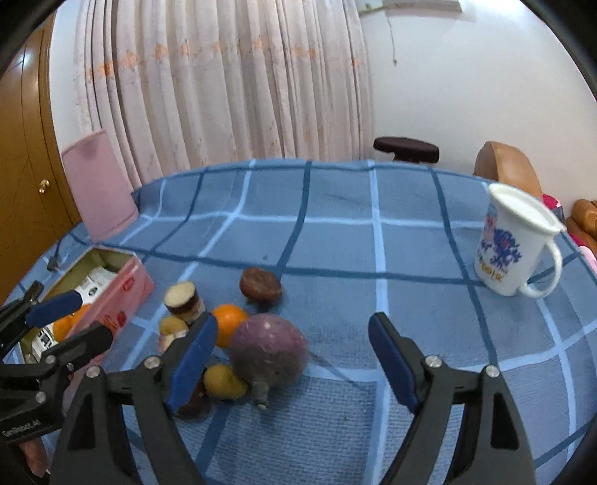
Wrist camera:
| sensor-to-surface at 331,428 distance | 11 cm |
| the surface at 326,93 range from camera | 155 cm |
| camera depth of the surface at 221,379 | 13 cm |
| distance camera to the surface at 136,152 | 81 cm |
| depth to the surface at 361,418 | 11 cm |
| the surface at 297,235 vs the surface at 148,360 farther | the surface at 297,235 |
